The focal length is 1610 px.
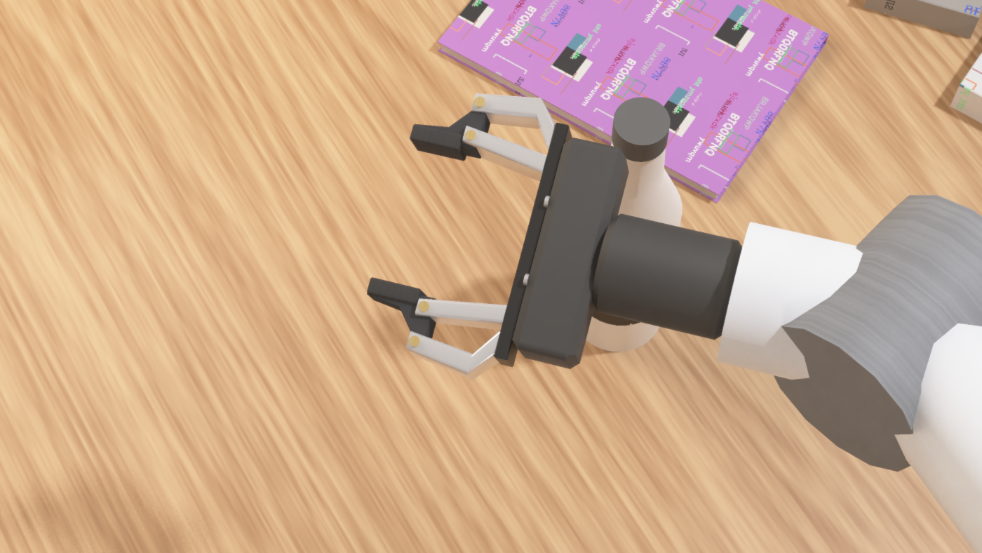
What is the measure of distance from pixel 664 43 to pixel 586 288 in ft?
1.68

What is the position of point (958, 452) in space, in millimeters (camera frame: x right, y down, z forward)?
(172, 65, 591)

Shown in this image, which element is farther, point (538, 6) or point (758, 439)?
point (538, 6)

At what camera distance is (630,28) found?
1.14m

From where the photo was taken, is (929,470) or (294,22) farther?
(294,22)

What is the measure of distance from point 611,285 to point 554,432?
1.232 feet

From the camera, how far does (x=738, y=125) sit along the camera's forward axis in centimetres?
110.2

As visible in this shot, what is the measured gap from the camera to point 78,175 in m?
1.10

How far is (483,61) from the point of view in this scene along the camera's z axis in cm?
112.9

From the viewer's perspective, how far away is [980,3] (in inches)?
44.40

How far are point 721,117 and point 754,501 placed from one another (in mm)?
273

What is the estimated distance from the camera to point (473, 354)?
26.07 inches

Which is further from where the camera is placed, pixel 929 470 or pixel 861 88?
pixel 861 88

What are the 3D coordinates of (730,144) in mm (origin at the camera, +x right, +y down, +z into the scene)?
(163, -90, 1096)

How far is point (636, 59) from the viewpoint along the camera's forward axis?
1.13m

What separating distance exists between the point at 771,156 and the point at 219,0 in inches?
16.27

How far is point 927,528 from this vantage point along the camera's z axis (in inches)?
38.75
